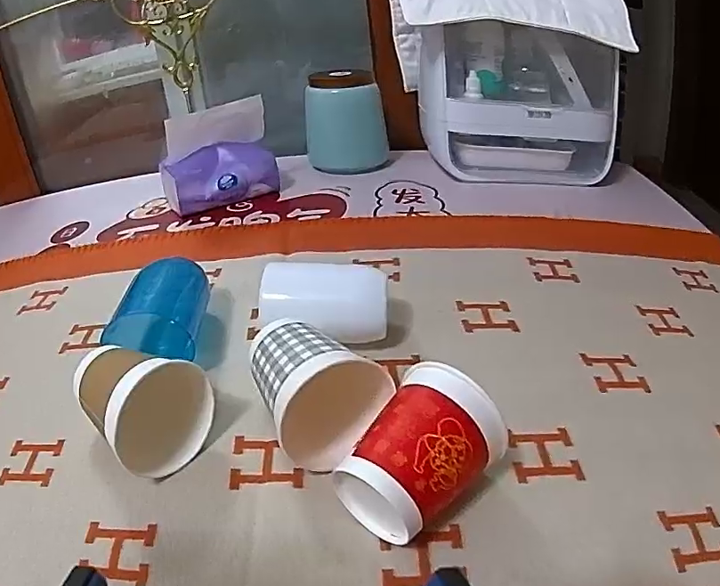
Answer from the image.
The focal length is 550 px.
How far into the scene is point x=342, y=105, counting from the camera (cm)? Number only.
69.1
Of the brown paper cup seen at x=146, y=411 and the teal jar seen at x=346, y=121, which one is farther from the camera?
teal jar
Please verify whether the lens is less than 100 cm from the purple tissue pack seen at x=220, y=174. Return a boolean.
true
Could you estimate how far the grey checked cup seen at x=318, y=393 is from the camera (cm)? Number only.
28.6
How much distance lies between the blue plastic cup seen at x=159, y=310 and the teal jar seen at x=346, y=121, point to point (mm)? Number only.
435
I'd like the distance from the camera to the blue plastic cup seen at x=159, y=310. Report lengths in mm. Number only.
362
